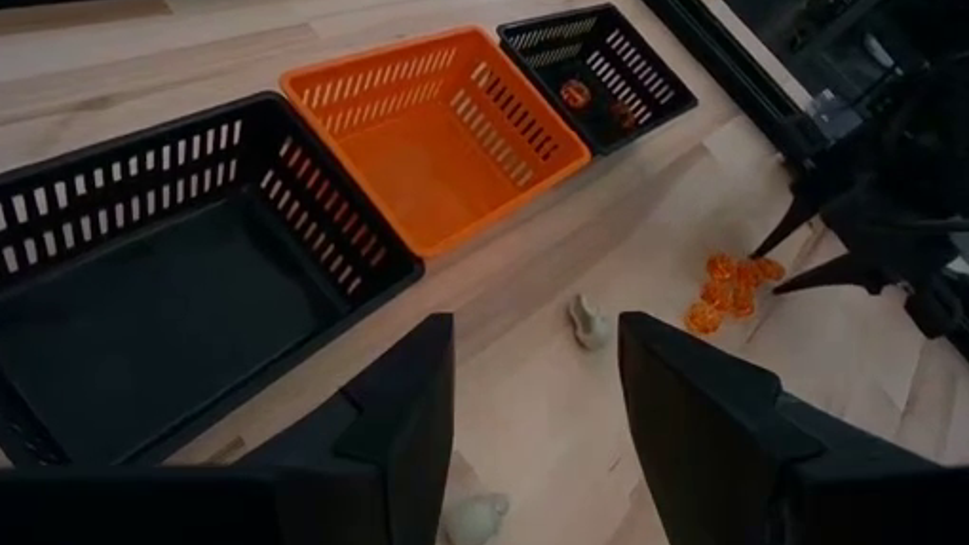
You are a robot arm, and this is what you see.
In the gripper's forward direction, the gap from the tips to the orange basket at (451,141) measures 0.305 m.
The fingertips would come level with the black basket at (120,280) after a forward move of 0.141 m.
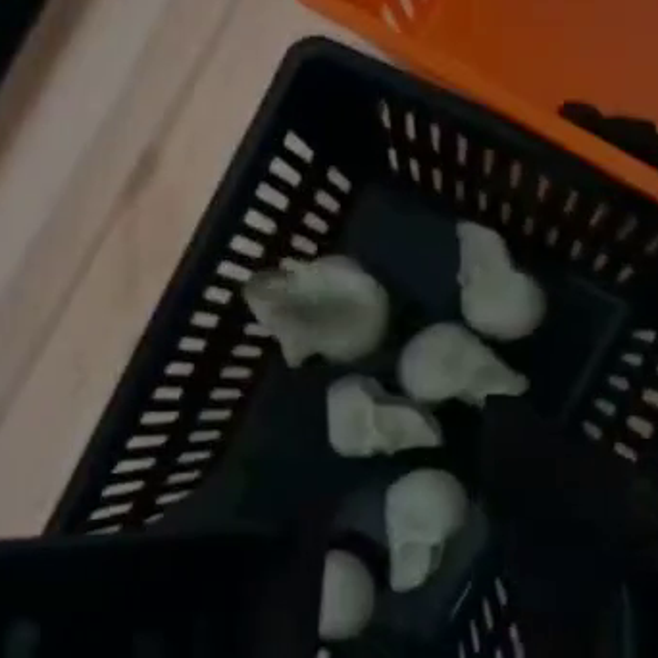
In the gripper's forward direction, the gap from the tips to the orange basket at (535,35) measures 0.101 m.
